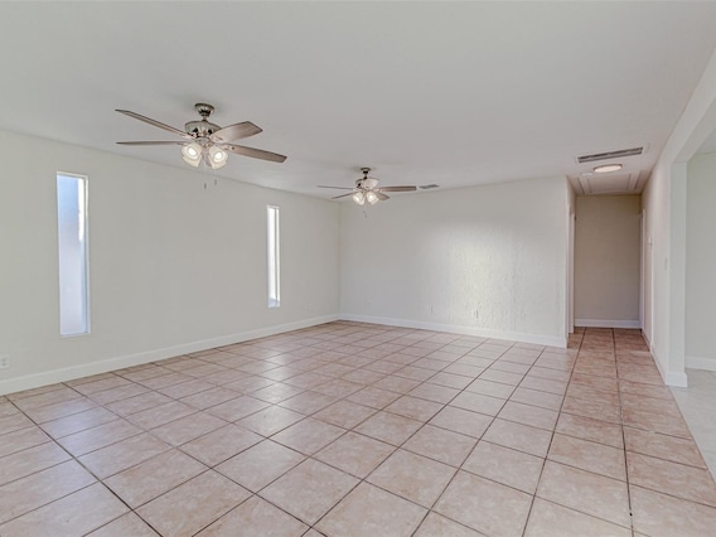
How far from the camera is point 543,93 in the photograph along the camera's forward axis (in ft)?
8.54

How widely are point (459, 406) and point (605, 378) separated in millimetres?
1944

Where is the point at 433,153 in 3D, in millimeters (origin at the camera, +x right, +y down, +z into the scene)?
(880, -1341, 4106)

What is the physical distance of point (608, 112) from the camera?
2.93 m

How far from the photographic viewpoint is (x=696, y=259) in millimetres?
4089

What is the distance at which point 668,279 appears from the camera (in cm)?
359

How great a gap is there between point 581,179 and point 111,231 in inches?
262

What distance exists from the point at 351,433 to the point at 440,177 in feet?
12.8

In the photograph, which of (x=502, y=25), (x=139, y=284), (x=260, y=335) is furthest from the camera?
(x=260, y=335)

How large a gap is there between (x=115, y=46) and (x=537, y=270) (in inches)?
219

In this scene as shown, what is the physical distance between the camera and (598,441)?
2.53m

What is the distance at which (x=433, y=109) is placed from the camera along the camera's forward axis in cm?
290

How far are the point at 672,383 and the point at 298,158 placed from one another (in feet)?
15.8

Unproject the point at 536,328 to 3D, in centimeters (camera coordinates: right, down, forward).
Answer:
(281, 94, 547)

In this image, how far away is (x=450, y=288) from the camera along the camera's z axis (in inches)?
251

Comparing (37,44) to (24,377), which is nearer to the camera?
(37,44)

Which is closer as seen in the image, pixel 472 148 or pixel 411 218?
pixel 472 148

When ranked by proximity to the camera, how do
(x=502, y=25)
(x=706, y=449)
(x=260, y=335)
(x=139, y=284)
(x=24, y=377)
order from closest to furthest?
1. (x=502, y=25)
2. (x=706, y=449)
3. (x=24, y=377)
4. (x=139, y=284)
5. (x=260, y=335)

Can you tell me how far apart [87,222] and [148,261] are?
30.5 inches

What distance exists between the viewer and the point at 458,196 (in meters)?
6.25

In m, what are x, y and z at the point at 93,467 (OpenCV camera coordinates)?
(-1.72, 1.30, 2.41)

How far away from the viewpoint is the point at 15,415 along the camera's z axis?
3200mm

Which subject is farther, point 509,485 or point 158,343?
point 158,343
